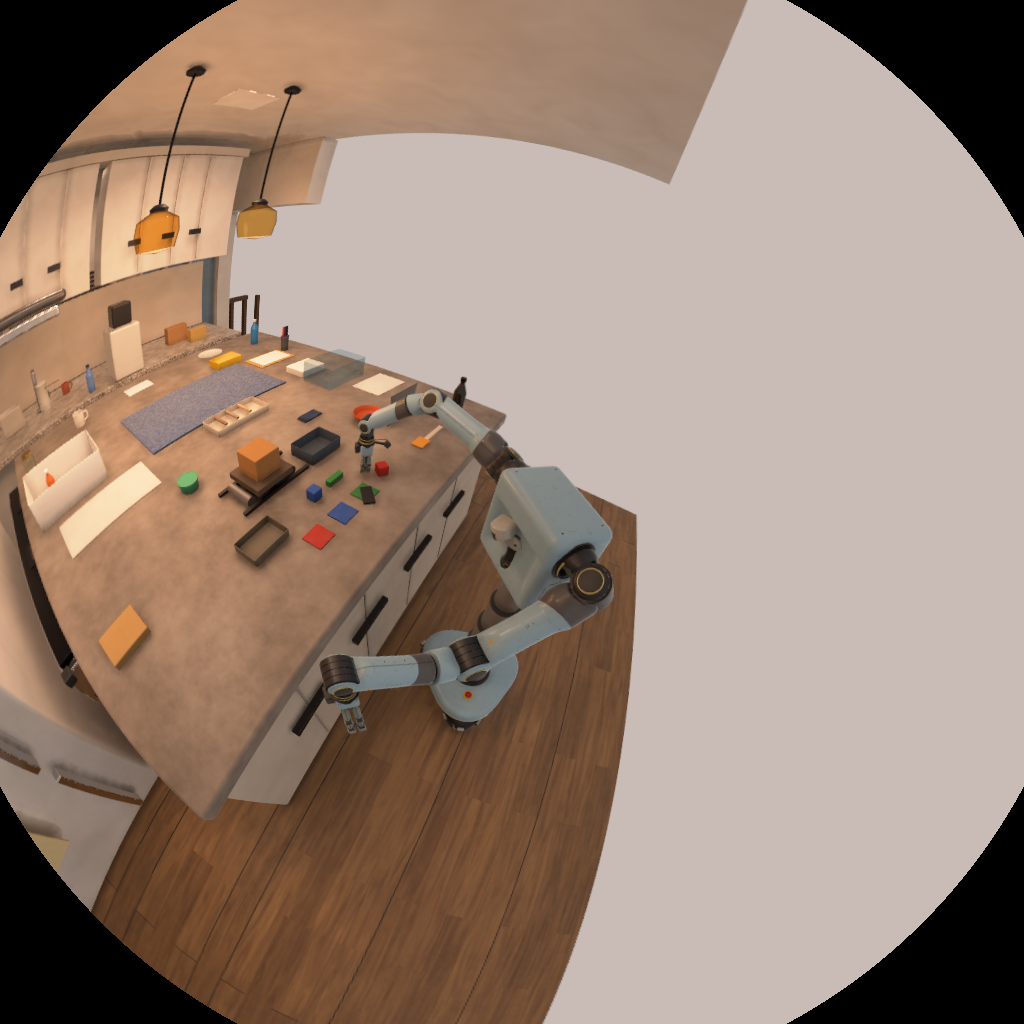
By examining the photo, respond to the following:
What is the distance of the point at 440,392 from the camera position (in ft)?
3.69

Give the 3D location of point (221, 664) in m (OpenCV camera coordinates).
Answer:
(-0.804, 0.422, 0.668)

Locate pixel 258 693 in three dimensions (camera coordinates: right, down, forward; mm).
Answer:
(-669, 479, 666)

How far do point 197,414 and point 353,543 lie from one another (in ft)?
4.43

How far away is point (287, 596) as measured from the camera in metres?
0.91

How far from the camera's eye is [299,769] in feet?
3.41

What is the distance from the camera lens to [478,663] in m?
0.73

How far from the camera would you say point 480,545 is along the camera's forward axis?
8.661 feet

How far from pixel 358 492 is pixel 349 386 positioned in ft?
3.50

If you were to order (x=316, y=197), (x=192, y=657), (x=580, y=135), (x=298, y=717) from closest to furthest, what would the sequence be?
(x=192, y=657)
(x=298, y=717)
(x=580, y=135)
(x=316, y=197)

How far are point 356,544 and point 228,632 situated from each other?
1.791 feet

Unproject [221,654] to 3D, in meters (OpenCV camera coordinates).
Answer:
(-0.816, 0.401, 0.687)

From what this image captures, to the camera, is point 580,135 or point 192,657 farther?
point 580,135

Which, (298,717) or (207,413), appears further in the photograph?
(207,413)

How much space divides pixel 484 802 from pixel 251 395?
2564 millimetres

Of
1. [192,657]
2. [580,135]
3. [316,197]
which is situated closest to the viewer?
[192,657]

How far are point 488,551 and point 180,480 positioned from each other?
1.31 meters

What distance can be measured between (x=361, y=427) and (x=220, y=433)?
2.810 ft

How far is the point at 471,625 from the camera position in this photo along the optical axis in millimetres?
2102

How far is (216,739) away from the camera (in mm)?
521

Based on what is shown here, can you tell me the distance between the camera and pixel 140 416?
1.14 meters

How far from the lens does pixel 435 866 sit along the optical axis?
0.99m

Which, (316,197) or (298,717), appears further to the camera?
(316,197)
